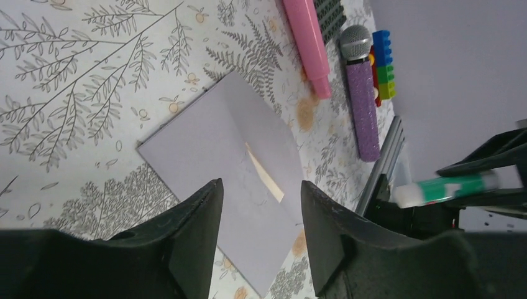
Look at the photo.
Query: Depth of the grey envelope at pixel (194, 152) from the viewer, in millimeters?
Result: 231
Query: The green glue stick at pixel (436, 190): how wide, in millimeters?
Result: 18
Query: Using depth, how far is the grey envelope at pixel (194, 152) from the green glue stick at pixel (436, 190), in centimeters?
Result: 19.9
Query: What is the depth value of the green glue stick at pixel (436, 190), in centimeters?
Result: 20.7
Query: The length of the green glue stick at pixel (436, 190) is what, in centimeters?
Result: 7.8
